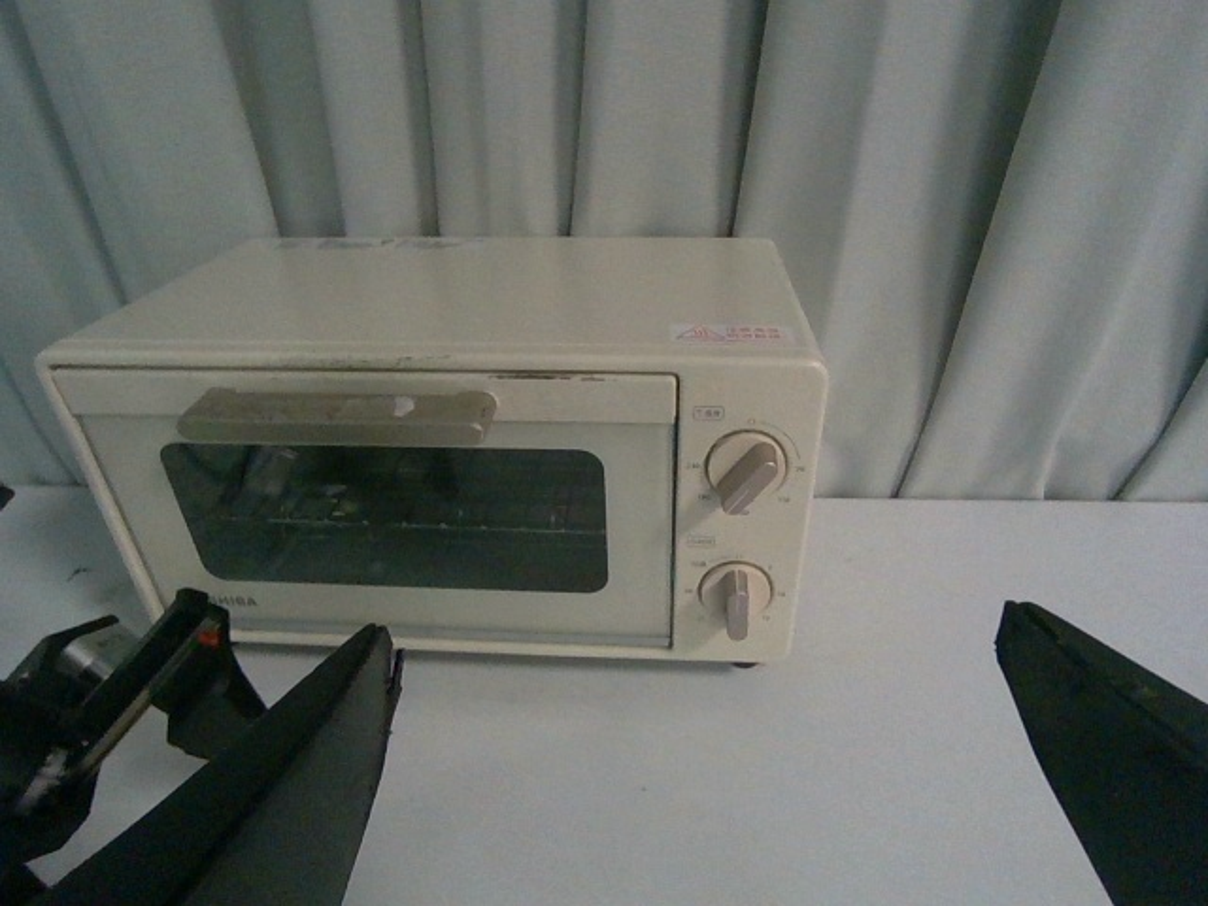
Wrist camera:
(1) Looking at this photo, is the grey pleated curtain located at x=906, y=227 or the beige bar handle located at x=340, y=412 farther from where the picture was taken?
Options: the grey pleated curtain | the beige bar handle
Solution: the grey pleated curtain
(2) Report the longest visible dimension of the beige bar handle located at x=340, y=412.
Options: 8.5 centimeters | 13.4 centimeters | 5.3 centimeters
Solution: 13.4 centimeters
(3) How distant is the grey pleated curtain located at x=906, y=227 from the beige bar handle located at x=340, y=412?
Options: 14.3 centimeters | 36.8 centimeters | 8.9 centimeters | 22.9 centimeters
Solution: 36.8 centimeters
